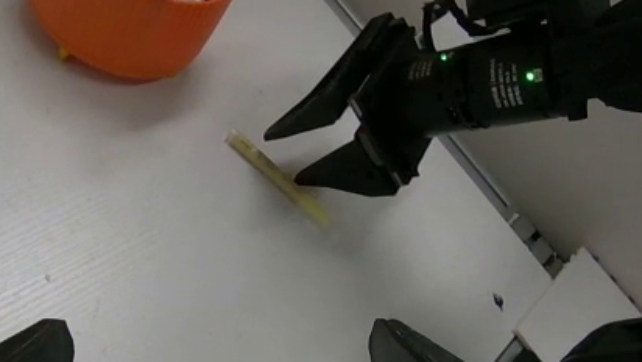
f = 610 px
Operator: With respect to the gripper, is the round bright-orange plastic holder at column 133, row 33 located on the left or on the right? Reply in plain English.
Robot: To line up with the round bright-orange plastic holder at column 133, row 33, the gripper must shift left.
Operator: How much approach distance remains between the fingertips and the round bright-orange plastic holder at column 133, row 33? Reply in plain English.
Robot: Measured along the approach axis, the fingertips are short of the round bright-orange plastic holder at column 133, row 33 by 0.303 metres.
